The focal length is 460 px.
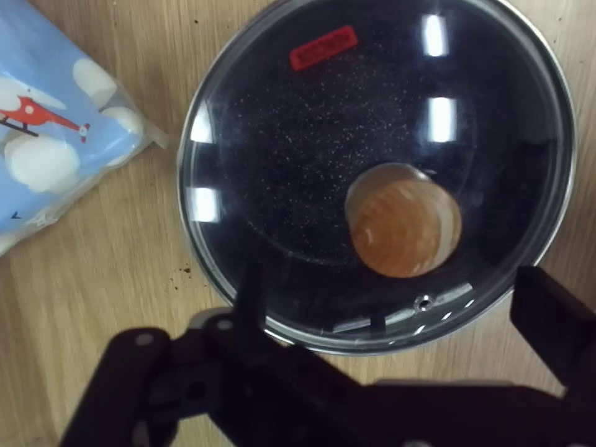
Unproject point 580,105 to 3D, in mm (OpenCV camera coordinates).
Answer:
(170, -71, 270)

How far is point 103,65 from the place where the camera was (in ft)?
0.81

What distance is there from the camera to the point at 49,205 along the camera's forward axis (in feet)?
0.75

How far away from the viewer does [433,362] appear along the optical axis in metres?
0.33

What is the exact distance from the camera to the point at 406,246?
0.14 m

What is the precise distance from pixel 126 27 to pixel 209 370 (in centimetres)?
20.1

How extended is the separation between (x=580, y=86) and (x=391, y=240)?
0.20 metres

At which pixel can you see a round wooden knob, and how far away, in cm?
(405, 227), 14.0 cm

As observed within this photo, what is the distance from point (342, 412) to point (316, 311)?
132 mm

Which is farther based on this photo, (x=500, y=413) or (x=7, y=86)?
(x=7, y=86)

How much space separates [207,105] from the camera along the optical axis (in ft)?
0.57

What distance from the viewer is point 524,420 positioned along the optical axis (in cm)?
8.5

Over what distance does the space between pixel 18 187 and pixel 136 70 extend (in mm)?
86

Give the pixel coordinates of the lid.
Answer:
[296,155]

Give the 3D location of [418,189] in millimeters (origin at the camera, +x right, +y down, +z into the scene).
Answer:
(37, -11, 139)

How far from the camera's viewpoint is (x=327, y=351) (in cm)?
21.0

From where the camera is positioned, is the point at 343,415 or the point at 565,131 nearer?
the point at 343,415

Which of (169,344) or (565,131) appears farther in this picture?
(565,131)

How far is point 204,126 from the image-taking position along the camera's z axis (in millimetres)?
179
